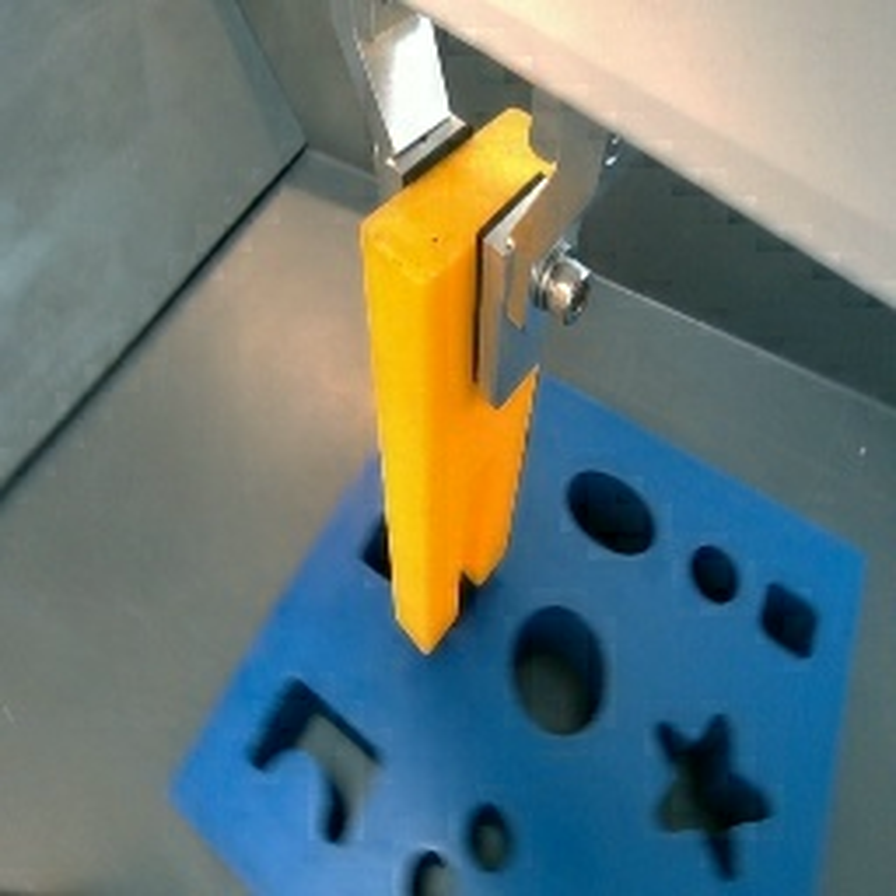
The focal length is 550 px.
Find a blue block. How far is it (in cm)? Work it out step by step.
Position in the image: (684, 638)
Opposite edges: (260, 637), (852, 637)
Apparent size = 852 − 260 = 592 px
Actual size ≈ 26.3 cm
Distance = focal length × actual size ÷ apparent size = 550 × 26.3 ÷ 592 = 24.4 cm
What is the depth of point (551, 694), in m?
0.28
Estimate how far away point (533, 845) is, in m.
0.21
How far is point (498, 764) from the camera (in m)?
0.22
